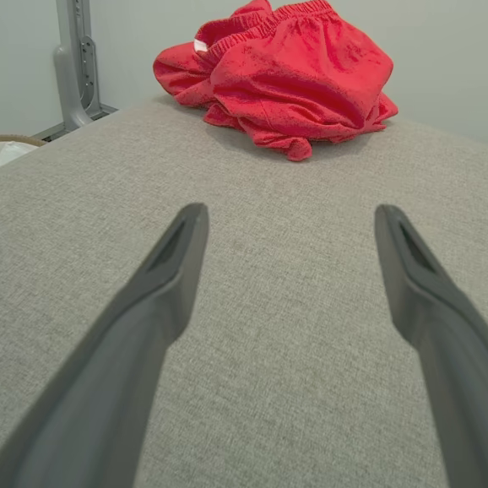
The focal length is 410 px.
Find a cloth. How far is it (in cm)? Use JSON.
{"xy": [295, 70], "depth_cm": 32.9}
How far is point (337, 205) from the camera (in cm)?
31.1
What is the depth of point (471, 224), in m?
0.318
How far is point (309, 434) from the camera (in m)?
0.186
